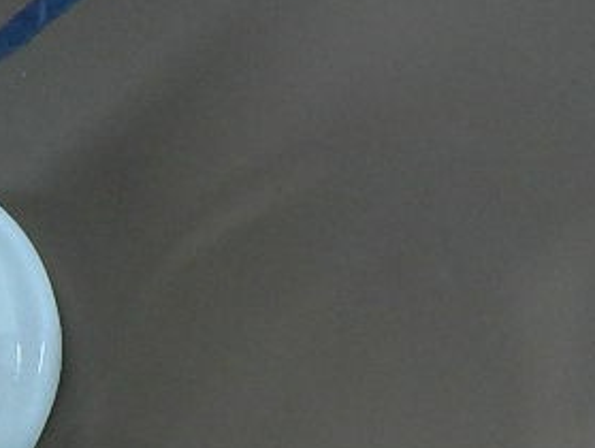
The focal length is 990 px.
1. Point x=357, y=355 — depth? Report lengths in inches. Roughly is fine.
11 in
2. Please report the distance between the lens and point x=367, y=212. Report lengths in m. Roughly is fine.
0.28 m
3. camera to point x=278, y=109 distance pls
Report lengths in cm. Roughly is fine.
29 cm
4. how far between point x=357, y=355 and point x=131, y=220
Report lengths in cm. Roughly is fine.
8 cm
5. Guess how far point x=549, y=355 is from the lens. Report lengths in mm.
261 mm
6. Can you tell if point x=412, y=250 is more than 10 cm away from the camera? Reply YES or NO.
YES
